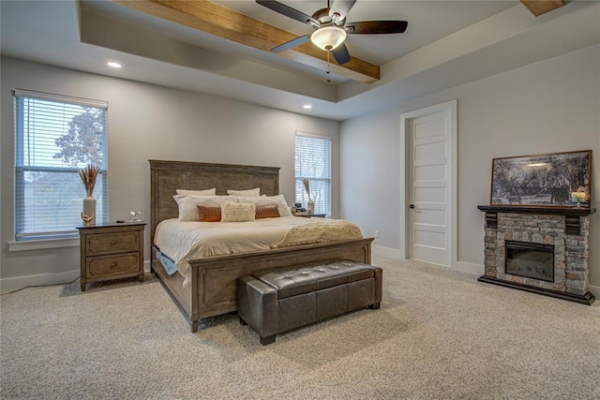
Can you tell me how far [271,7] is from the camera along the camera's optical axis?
2.24 m

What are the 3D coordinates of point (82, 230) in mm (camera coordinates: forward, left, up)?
(3336, 2556, -364)

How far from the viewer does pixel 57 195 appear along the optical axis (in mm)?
3691

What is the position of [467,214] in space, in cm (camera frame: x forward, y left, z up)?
(429, -253, -23)

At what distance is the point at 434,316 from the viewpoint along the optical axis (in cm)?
270

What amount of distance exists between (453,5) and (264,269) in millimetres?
3294

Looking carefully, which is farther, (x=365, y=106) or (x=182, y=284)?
(x=365, y=106)

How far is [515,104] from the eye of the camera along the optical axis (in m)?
3.79

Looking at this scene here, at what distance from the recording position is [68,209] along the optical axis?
3.75 metres

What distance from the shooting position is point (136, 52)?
3.34 m

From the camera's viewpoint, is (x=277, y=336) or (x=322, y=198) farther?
(x=322, y=198)

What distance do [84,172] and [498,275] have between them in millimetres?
5549

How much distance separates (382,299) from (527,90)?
3.31m

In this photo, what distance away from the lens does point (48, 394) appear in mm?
1647

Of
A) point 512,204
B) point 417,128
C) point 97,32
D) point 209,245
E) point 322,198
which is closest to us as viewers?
point 209,245

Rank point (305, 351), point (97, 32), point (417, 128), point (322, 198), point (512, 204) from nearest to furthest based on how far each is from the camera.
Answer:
1. point (305, 351)
2. point (97, 32)
3. point (512, 204)
4. point (417, 128)
5. point (322, 198)

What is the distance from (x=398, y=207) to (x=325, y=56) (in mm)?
2964

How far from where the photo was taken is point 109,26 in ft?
10.4

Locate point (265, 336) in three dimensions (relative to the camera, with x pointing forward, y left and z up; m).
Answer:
(2.16, 0.26, -1.04)

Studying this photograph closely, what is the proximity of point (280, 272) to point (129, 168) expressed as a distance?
2.98m

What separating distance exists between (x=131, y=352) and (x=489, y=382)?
2441 millimetres

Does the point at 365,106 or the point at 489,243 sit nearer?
the point at 489,243

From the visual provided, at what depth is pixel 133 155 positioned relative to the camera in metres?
4.15
